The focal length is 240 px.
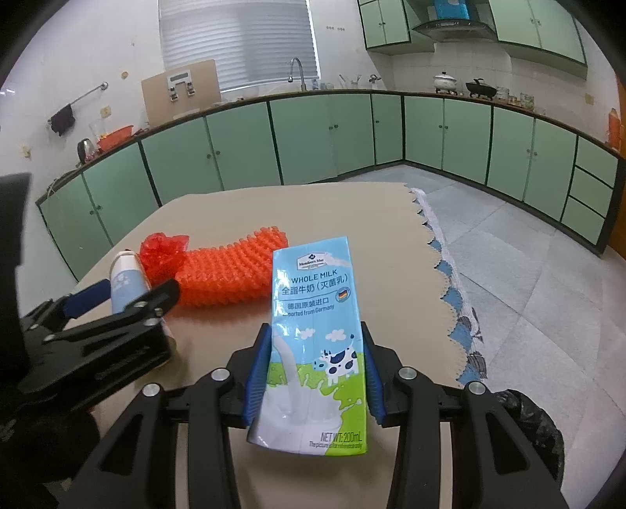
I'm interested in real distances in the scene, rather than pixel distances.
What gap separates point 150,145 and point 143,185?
10.11 inches

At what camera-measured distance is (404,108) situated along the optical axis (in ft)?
6.06

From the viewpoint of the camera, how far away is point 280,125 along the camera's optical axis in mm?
1445

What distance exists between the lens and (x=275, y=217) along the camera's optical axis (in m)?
0.33

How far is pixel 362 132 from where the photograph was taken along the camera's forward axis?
70.55 inches

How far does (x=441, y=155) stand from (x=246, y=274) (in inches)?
88.56

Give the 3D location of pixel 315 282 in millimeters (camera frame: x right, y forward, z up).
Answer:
(1, 125, -8)

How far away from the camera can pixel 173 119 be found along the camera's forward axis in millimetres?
1207

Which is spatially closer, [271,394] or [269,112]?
[271,394]

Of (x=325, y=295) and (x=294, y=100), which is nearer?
(x=325, y=295)

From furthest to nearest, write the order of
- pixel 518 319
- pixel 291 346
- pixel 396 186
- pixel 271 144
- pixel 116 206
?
1. pixel 271 144
2. pixel 116 206
3. pixel 518 319
4. pixel 396 186
5. pixel 291 346

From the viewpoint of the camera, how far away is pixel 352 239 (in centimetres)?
25.9

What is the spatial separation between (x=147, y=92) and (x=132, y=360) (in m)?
1.84

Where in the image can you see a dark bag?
[528, 423]

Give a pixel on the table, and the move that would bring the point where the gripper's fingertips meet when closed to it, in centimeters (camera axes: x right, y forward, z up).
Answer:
(352, 219), offset (4.7, 16.4, 9.6)

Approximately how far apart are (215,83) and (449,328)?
74.37 inches

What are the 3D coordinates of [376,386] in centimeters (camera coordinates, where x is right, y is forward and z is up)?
(2.2, 7.5, -4.1)

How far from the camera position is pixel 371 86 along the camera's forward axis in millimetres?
2085

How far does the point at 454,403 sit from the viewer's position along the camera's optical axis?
6.1 cm
